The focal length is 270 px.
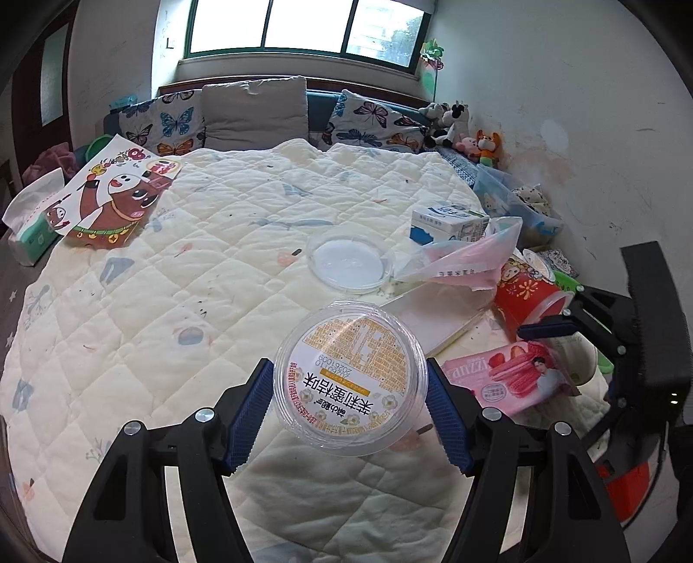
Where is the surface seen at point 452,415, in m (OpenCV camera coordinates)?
(0.035, 0.040, 0.077)

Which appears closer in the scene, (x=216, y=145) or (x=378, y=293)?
(x=378, y=293)

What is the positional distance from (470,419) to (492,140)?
164.2 centimetres

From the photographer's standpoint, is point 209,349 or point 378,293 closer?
point 209,349

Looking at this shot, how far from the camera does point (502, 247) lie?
188 millimetres

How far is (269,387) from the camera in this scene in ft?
0.354

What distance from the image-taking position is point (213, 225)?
296 mm

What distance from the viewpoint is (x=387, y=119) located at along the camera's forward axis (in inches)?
52.05

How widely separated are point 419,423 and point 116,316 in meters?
0.289

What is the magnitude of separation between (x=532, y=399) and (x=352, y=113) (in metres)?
1.584

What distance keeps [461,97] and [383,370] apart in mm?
2012

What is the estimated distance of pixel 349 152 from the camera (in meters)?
0.511

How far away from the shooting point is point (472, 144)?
49.51 inches

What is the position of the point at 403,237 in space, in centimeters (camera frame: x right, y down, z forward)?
(7.7, -7.7, 34.5)

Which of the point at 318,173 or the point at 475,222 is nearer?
the point at 475,222

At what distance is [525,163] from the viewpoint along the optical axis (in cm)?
103.8

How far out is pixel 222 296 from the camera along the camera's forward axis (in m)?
0.230

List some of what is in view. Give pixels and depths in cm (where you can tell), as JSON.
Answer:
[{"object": "round clear plastic tub", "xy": [351, 377]}, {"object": "tissue pack", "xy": [30, 225]}, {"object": "clear round lid", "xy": [351, 262]}, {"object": "quilted bedspread", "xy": [195, 269], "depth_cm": 24.6}, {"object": "milk carton", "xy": [451, 223], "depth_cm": 28.6}]
